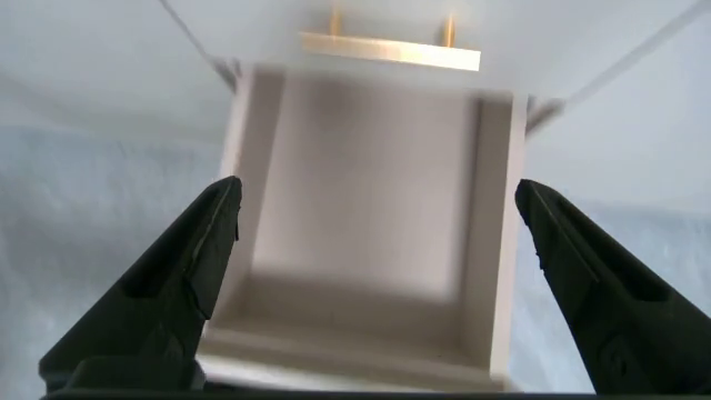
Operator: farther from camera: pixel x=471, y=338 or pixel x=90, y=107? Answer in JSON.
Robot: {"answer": "pixel x=90, y=107"}
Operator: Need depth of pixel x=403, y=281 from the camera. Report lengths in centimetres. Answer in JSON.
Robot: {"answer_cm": 53.2}
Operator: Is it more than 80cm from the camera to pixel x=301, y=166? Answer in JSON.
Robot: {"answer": false}
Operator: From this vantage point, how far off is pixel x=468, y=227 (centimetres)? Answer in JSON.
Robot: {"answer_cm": 52.8}
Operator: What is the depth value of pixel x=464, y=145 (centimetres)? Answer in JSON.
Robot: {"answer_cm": 55.8}
